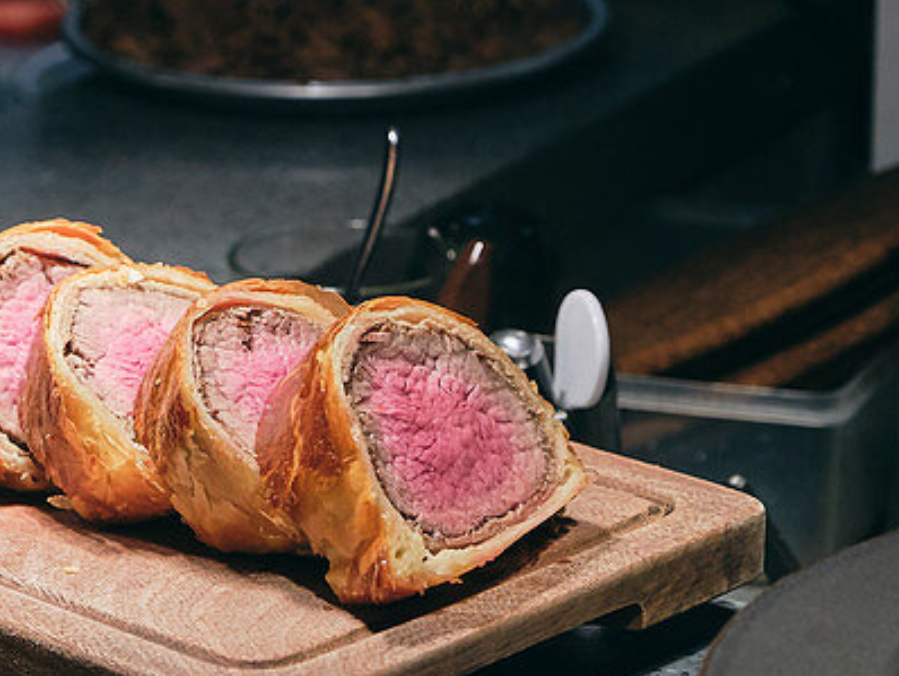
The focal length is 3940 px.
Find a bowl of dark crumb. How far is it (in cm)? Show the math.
Position in the image: (328, 5)
Edge pixels: (71, 5), (608, 12)
Span in the image = √((608 - 71)² + (12 - 5)²) = 537 px
Physical span ≈ 24.5 cm
Depth = focal length · physical span / span in the image = 3940 · 24.5 / 537 = 179.8 cm
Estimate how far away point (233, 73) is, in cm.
178.5
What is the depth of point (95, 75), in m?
1.881
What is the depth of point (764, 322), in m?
1.459
